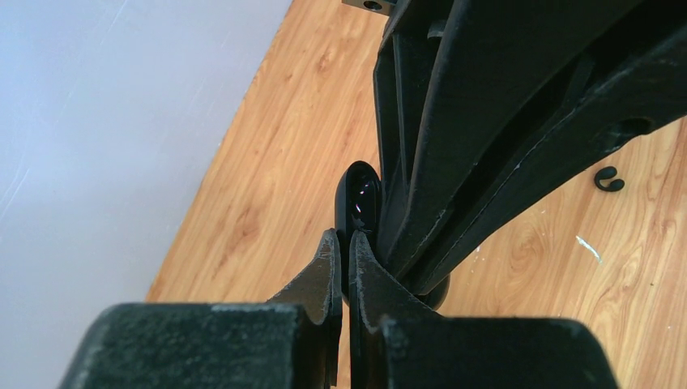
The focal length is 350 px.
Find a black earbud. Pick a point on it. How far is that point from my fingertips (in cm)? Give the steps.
Where the fingertips would meet: at (346, 239), depth ≈ 14.9 cm
Black earbud: at (607, 173), depth ≈ 35.8 cm
Ahead = object depth - fingertip depth = 35.8 - 14.9 = 20.9 cm
Right of the fingertips ≈ 26.7 cm
Down from the fingertips ≈ -4.2 cm
Straight-line distance = sqrt(ahead^2 + right^2 + down^2) = sqrt(20.9^2 + 26.7^2 + (-4.2)^2) = 34.2 cm
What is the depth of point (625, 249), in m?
0.338
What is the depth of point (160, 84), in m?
0.542
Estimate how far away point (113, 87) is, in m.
0.492
